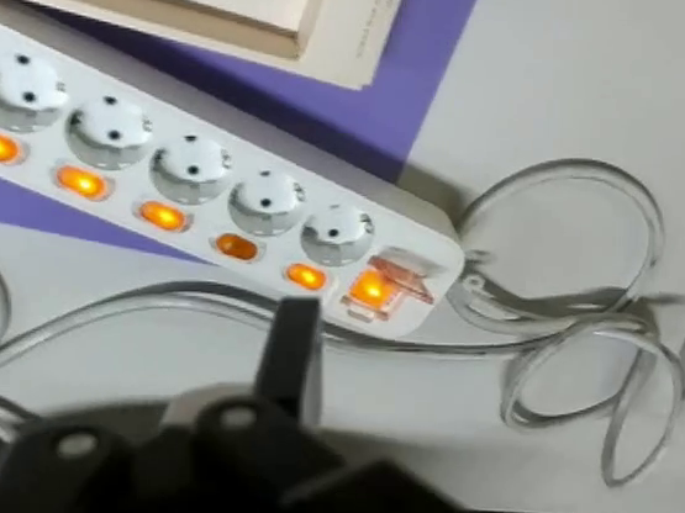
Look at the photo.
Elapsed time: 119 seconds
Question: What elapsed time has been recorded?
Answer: The recorded elapsed time is 119 seconds.

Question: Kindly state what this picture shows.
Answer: The picture shows a multi-socket power strip with illuminated switches and a coiled cable on a pale surface, with dark gripper parts in the foreground.

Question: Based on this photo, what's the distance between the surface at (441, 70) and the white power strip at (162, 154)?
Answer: 0.15 meters.

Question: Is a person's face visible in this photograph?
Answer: No, it is not.

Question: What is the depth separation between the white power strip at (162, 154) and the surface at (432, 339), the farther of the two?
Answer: 0.12 meters.

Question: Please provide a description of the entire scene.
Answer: A white power strip with round sockets and glowing orange switches lies across a purple area on a pale surface. A grey cable is looped and coiled around it, and part of a pale, box-like object is visible at the top. Blurred black parts, apparently belonging to a gripper, occupy the lower edge of the view.

